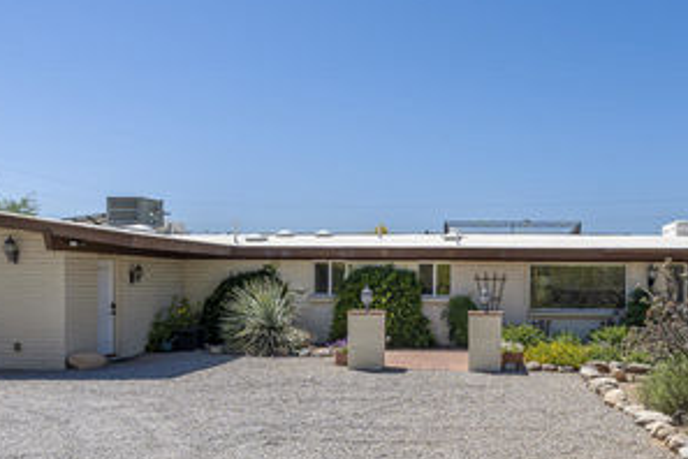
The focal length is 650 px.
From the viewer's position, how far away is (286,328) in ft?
51.3

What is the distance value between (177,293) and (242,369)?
541 cm

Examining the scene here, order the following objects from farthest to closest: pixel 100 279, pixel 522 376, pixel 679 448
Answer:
pixel 100 279, pixel 522 376, pixel 679 448

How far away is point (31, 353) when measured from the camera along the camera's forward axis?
13783 millimetres

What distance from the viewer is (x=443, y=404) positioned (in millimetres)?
9299

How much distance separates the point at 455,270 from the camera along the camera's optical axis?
1659 centimetres

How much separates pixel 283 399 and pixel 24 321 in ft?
21.5

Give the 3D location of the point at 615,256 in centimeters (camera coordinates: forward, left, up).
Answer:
(1515, -672, -66)

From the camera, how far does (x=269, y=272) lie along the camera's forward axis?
57.7 feet

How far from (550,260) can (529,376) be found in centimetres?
461

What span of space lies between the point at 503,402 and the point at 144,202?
1555 centimetres

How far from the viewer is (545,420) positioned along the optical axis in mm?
8045

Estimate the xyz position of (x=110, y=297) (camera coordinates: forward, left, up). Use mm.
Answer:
(15313, 4946, -1594)

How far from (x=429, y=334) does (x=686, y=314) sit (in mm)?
8567

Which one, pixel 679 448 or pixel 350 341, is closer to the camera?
pixel 679 448

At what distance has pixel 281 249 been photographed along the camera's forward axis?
17260mm

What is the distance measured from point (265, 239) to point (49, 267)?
7412 millimetres

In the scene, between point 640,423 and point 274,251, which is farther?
point 274,251

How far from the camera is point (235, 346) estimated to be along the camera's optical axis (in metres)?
15.8

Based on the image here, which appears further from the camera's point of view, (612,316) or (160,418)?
(612,316)

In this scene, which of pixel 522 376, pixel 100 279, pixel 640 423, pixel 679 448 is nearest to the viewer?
pixel 679 448

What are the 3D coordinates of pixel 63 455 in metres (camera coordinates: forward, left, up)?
(7.14, 2.81, -2.37)

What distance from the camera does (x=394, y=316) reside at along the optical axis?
53.7 feet
